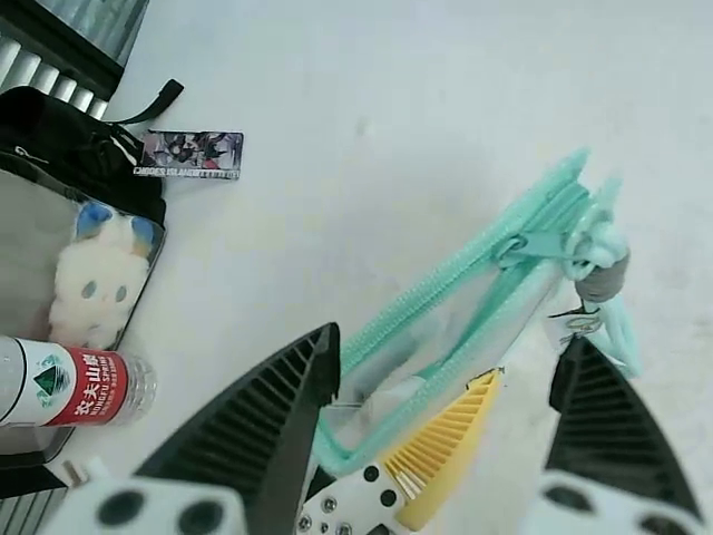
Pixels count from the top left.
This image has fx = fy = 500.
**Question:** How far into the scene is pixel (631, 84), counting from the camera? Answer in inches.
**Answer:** 14 inches

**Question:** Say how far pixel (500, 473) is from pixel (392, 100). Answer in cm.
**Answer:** 31 centimetres

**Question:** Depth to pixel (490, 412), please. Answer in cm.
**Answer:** 34 centimetres

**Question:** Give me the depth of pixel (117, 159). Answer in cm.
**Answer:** 46 centimetres

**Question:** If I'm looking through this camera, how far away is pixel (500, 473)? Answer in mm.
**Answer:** 322 millimetres

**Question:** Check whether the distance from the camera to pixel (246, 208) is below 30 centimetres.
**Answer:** no

